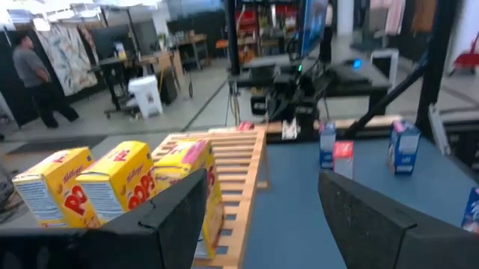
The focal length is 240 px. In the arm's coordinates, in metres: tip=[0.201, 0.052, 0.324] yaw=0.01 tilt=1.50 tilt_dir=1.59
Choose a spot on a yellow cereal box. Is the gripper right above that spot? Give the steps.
Yellow cereal box: pixel (47, 186)
Spot straight below the gripper: below the picture
Gap right in the picture ≈ -0.232 m
Gap up in the picture ≈ 0.122 m
Picture right, in the arm's axes = (cos(yaw), sin(yaw)) = (cos(0.01), sin(0.01)) = (1.000, 0.010)
Picture up, in the arm's axes = (-sin(yaw), cos(yaw)) = (-0.010, 1.000)
Move = gap right × picture right + gap up × picture up = -0.232 × (1.000, 0.010) + 0.122 × (-0.010, 1.000) = (-0.233, 0.120) m
Target = tip + move = (0.201, 0.052) + (-0.233, 0.120) = (-0.032, 0.172) m
Length of the move = √((-0.233)² + 0.120²) = 0.262 m
Lined up (within 0.02 m)? 0.262 ≥ 0.02, so no
